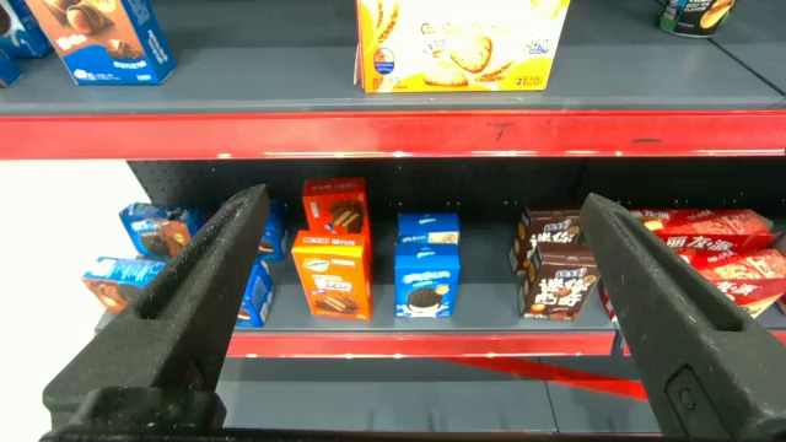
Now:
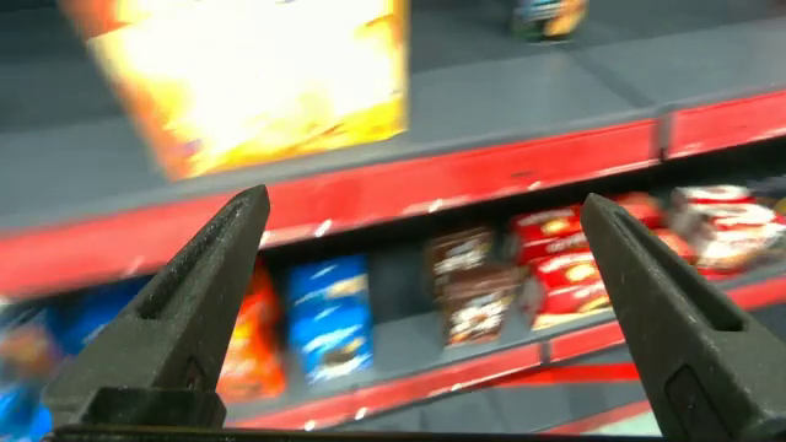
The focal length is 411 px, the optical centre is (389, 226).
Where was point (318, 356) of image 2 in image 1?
[408, 293]
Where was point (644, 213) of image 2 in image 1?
[757, 231]
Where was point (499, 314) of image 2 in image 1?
[579, 294]
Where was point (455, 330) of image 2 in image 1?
[537, 299]
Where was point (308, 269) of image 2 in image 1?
[413, 217]
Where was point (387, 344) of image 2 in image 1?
[467, 302]
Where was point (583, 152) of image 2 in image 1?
[714, 130]
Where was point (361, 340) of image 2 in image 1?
[448, 288]
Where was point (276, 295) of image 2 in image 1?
[373, 240]
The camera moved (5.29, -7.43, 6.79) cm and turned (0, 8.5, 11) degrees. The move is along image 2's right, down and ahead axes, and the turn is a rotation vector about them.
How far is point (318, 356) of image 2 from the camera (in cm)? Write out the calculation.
In image 1: (408, 293)
Lens distortion: small
Corrected for the turn = (408, 293) rotated by (0, -8.5, -11) degrees = (360, 294)
Shift in y = 294 - 356 = -62 px
Pixels from centre = 294 - 226 = 68 px
Depth = (focal length * move down - pixels from centre * move ahead) / shift = (411 * (-7.43) - 68 * 6.79) / (-62) = (-3053.73 - 461.72) / (-62) = -3515.45 / (-62) = 56.7 cm
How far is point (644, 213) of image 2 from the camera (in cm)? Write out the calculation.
In image 1: (757, 231)
Lens distortion: small
Corrected for the turn = (757, 231) rotated by (0, -8.5, -11) degrees = (655, 173)
Shift in y = 173 - 213 = -40 px
Pixels from centre = 173 - 226 = -53 px
Depth = (focal length * move down - pixels from centre * move ahead) / shift = (411 * (-7.43) - (-53) * 6.79) / (-40) = (-3053.73 - (-359.87)) / (-40) = -2693.86 / (-40) = 67.3 cm
